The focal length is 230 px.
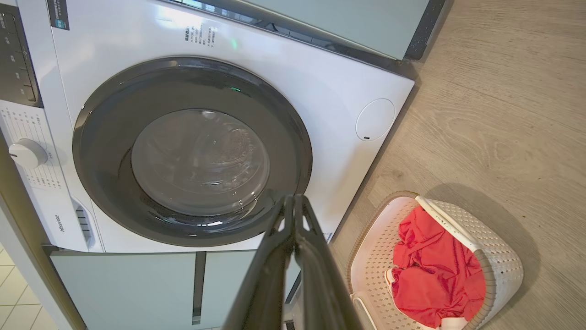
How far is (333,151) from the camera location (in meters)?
0.59

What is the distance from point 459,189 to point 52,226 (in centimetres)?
94.5

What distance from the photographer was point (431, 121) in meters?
0.53

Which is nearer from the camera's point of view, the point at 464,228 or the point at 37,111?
the point at 464,228

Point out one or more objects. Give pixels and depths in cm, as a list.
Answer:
- laundry basket [499,256]: 30.4 cm

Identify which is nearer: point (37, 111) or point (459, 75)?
point (37, 111)

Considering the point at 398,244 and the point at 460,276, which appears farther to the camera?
the point at 398,244

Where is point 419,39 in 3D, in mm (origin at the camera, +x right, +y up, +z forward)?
(293, 285, 507)

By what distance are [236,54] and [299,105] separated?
0.539 feet

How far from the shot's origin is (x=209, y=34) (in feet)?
1.28

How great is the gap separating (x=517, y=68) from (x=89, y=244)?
3.351ft

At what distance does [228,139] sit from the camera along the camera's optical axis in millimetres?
518

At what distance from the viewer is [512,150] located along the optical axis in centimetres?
37.8

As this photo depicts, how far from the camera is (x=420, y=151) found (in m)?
0.55

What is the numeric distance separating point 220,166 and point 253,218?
177 millimetres

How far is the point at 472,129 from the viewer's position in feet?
1.46

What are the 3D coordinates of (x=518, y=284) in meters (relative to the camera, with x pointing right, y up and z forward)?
(0.342, -0.183, 0.320)

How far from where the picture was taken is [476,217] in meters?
0.42
